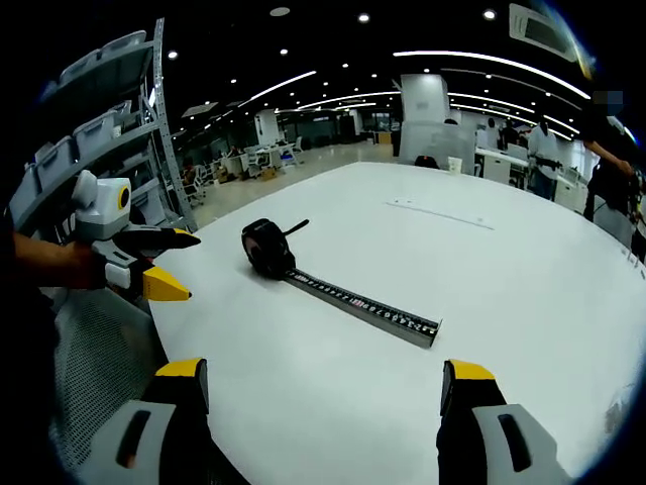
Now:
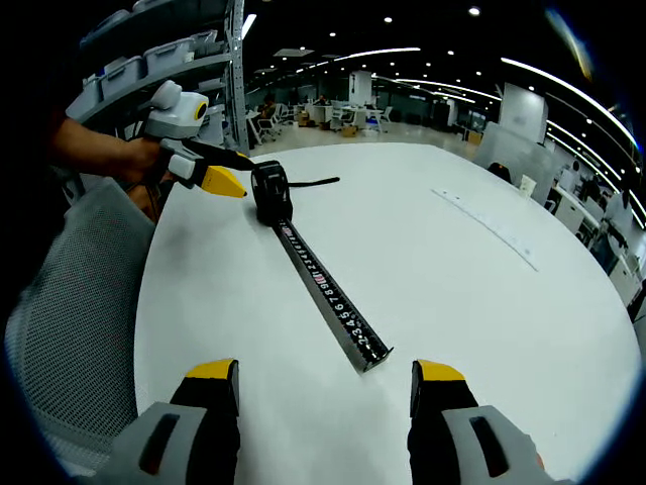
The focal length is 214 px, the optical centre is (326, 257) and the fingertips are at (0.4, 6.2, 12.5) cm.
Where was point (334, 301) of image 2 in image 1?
[381, 313]
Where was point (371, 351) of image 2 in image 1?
[428, 330]
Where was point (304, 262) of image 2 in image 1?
[335, 296]
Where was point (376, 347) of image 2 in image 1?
[429, 326]
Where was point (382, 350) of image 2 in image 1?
[434, 326]
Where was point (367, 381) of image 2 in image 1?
[436, 351]
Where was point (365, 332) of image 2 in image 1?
[416, 321]
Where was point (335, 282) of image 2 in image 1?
[371, 299]
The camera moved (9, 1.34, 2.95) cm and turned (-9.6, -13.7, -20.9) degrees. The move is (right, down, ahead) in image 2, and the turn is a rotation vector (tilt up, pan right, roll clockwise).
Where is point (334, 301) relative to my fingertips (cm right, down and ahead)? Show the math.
Match in image 1: (381, 313)
Lens distortion: small
Without the rotation = (381, 313) rotated by (9.6, 13.7, 20.9) degrees = (417, 306)
Parallax in x = 417 - 334 = 83 px
Pixels from centre = 417 - 326 = 91 px
Depth = (focal length * move right - pixels from centre * move ahead) / parallax = (214 * 9 - 91 * 2.95) / 83 = (1926 - 268.45) / 83 = 1657.55 / 83 = 20.0 cm
Right of the camera = (x - centre x) * depth / focal length = (334 - 326) * 20.0 / 214 = 0.7 cm
Down from the camera = (y - centre y) * depth / focal length = (301 - 257) * 20.0 / 214 = 4.1 cm
From the fingertips = (right, down, depth) - fingertips = (0.7, 4.1, 20.0) - (0.4, 6.2, 12.5) = (0.3, -2.1, 7.5) cm
If I closed now, would that point be between the fingertips? no
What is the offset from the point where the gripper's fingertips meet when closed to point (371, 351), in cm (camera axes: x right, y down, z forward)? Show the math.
Match in image 1: (428, 330)
Lens distortion: too large to triangulate
Depth by eye ≈ 15.7 cm
Right of the camera ≈ 3.7 cm
Down from the camera ≈ 7.5 cm
From the fingertips = (right, down, depth) - fingertips = (3.7, 7.5, 15.7) - (0.4, 6.2, 12.5) = (3.3, 1.3, 3.2) cm
If I closed now, would that point be between the fingertips? no
